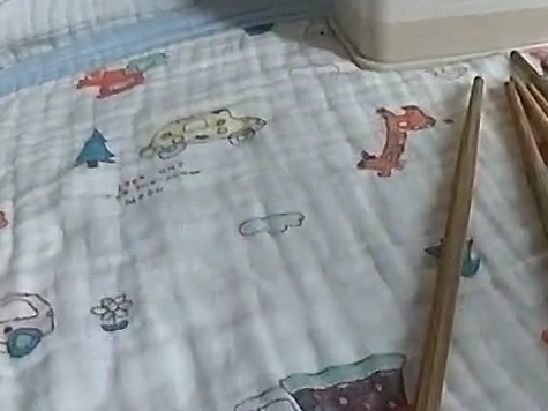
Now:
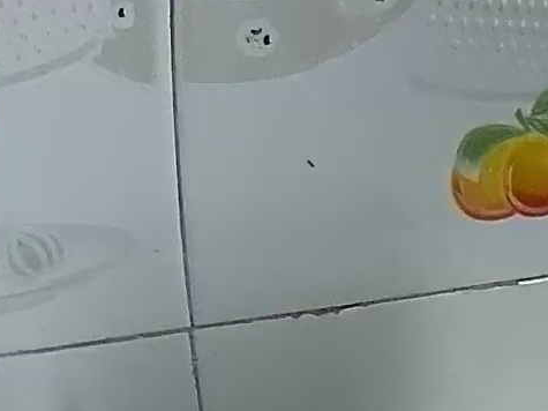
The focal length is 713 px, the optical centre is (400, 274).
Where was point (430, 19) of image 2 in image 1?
out of view
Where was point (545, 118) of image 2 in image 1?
out of view
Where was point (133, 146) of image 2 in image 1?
out of view
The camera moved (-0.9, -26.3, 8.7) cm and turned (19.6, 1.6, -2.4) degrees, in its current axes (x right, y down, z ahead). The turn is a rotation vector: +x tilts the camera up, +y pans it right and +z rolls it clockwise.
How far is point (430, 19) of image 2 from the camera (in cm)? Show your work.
Same point in image 1: out of view, so can't triangulate
Depth ≈ 23.0 cm
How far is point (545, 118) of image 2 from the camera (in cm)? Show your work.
Same point in image 1: out of view, so can't triangulate
Depth ≈ 26.5 cm
